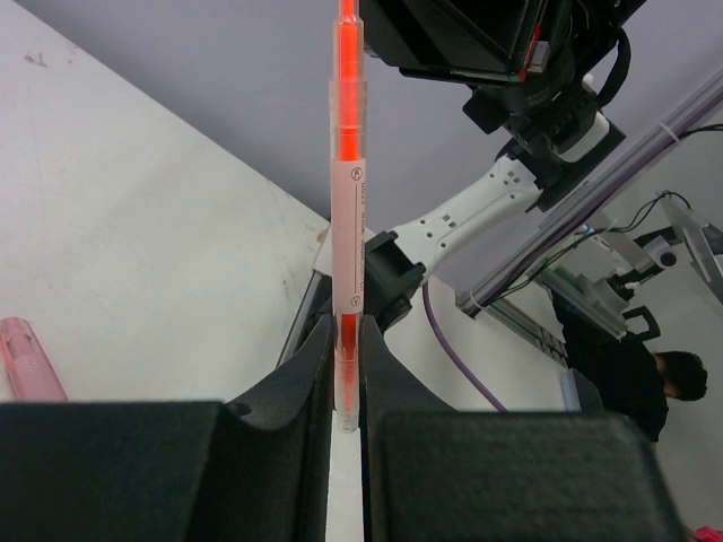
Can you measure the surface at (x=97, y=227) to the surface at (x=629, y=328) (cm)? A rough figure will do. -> 164cm
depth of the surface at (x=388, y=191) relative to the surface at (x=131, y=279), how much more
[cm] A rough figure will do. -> 32cm
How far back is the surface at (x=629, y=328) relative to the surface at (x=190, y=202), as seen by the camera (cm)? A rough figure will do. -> 99cm
